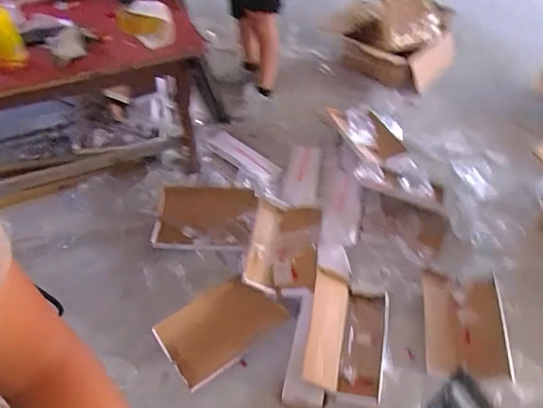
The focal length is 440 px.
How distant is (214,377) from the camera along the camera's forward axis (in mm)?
1407

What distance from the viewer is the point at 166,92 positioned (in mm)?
2246

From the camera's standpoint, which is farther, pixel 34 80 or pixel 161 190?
pixel 161 190

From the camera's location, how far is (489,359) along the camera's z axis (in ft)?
4.970

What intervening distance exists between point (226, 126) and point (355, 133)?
68.5 centimetres

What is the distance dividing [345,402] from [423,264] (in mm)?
633

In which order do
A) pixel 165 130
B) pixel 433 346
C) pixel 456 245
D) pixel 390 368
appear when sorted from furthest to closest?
pixel 165 130, pixel 456 245, pixel 433 346, pixel 390 368

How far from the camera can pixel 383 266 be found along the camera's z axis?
1744 mm

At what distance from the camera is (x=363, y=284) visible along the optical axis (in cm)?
175.3

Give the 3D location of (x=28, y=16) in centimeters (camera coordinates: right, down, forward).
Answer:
(-80.0, -61.7, 145.1)

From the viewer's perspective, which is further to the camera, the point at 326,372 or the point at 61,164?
the point at 61,164

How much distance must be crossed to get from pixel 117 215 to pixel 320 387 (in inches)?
45.60

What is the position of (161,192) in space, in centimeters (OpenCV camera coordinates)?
(-50.7, -5.2, 202.6)

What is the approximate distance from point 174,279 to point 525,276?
135.7 centimetres

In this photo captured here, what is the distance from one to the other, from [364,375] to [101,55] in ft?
4.325

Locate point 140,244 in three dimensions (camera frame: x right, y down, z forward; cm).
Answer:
(-55.5, 17.1, 185.1)

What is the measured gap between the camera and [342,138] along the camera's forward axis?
84.18 inches

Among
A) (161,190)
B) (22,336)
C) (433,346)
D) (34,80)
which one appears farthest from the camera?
(161,190)

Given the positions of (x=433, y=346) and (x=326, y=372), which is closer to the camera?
(x=326, y=372)

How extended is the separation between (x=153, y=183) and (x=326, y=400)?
1217 mm

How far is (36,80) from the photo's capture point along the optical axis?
1230mm

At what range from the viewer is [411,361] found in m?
1.388

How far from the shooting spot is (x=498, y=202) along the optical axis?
2099 mm
